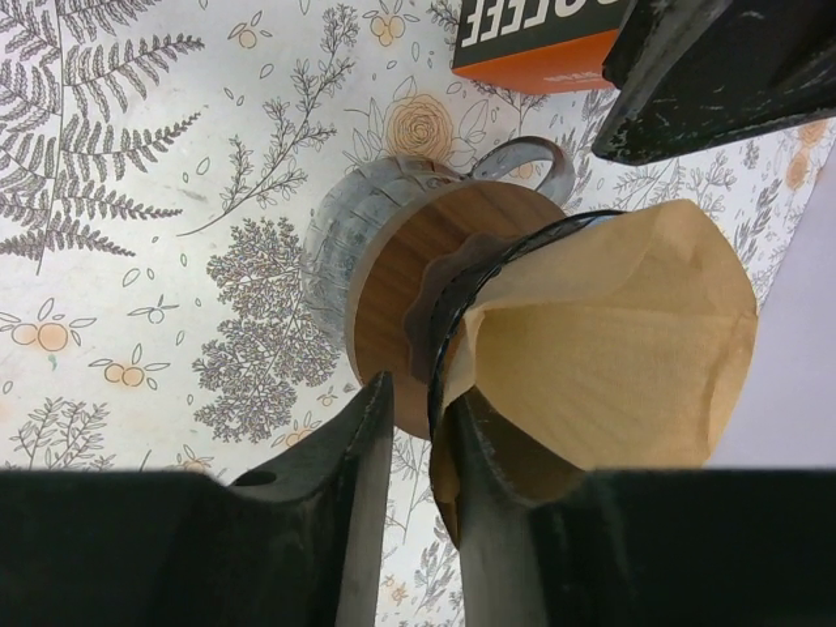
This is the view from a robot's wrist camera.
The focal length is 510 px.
Depth-wise, along the approach, the brown paper coffee filter at (608, 340) lies in front of the fingers by 1.8 cm.
To reach the brown paper coffee filter at (608, 340), the hand has to go right.
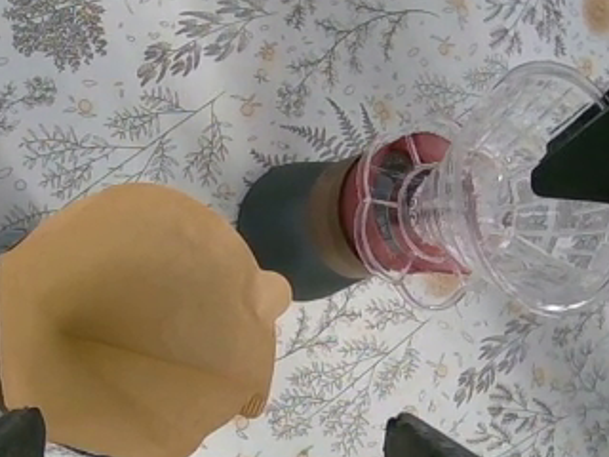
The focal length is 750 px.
Depth-wise, along the approach, the brown paper coffee filter at (137, 311) lies in front of the fingers by 12.8 cm.
To reach the brown paper coffee filter at (137, 311), the hand has to go left.
